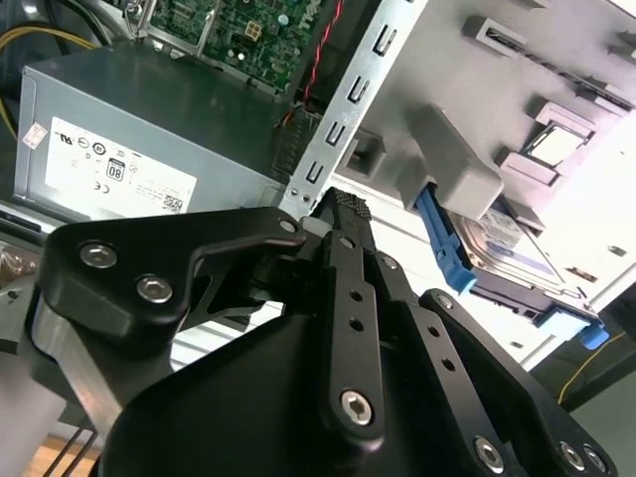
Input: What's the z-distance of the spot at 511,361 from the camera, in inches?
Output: Close to 3.9 inches.
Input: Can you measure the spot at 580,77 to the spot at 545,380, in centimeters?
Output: roughly 177.9 centimeters
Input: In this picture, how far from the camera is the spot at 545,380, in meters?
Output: 1.716 meters, roughly.
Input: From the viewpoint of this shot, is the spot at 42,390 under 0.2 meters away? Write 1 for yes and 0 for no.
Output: 0
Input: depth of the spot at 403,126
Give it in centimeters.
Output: It's 34.7 centimeters away.
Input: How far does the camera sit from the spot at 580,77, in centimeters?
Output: About 31.6 centimeters.
